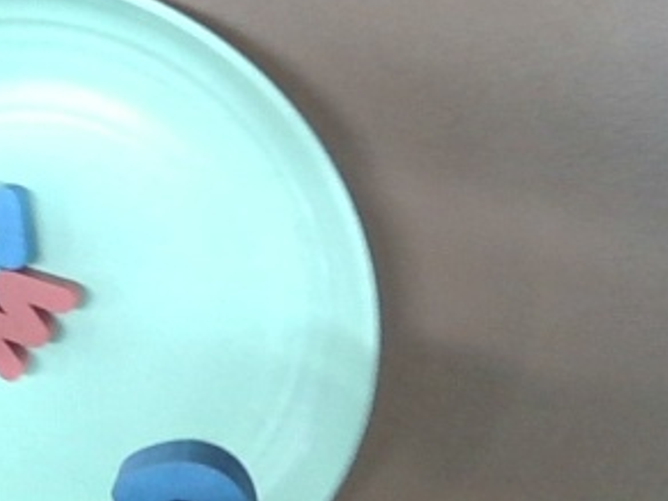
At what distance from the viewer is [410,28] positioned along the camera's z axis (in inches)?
9.76

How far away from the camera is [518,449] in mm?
283

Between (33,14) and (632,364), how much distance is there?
7.93 inches

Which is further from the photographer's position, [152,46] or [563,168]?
[563,168]

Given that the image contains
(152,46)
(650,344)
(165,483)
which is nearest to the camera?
(165,483)

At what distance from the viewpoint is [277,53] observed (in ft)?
0.813

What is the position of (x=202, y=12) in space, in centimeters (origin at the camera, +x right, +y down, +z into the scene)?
(-3.7, -6.6, 24.4)

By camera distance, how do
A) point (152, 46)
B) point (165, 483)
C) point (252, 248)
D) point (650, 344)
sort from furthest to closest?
point (650, 344) > point (252, 248) > point (152, 46) > point (165, 483)

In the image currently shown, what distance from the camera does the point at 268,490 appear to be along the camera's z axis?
26.3 centimetres

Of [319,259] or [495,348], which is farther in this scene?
[495,348]

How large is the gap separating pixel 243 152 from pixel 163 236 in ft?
0.117

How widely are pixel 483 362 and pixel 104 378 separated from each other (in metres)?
0.116

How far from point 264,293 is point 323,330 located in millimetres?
21

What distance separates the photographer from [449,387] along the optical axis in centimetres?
27.7

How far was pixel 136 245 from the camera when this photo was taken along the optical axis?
0.841ft

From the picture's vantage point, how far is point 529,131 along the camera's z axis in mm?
257

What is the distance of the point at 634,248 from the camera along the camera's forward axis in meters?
0.268

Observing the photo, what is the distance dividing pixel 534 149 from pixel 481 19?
0.040 meters

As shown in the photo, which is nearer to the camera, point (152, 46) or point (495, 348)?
point (152, 46)

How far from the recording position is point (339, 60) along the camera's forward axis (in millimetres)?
249

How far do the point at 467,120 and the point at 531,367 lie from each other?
79 mm

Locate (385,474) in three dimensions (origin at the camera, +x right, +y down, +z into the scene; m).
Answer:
(0.016, 0.071, 0.284)

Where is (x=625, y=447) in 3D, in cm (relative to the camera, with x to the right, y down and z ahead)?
(9.0, 6.1, 28.5)
